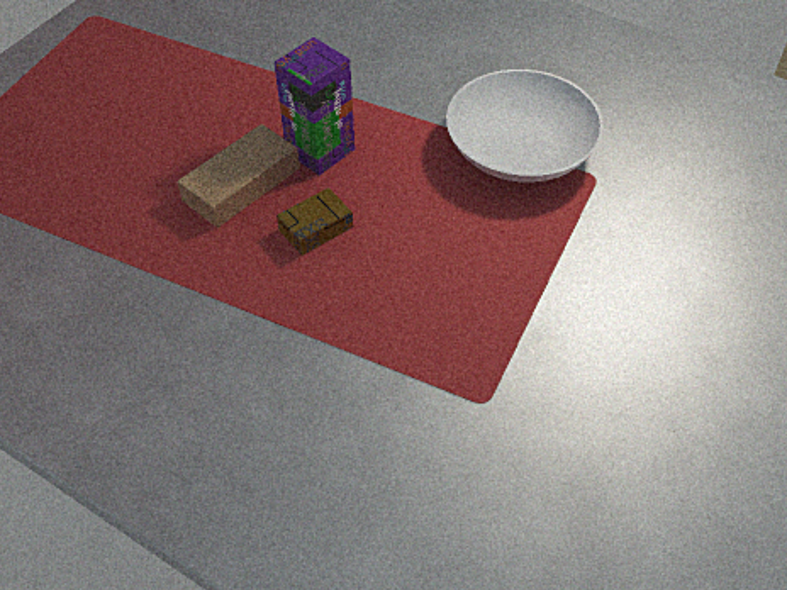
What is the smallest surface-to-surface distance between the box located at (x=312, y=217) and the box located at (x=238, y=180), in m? 0.044
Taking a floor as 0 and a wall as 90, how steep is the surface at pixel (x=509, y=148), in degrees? 0
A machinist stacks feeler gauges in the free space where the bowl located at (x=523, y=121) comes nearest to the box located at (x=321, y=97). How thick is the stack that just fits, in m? 0.089
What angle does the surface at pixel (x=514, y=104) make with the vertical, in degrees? 53
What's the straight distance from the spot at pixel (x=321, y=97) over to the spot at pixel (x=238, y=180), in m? 0.109
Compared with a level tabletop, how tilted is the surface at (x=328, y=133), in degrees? 90
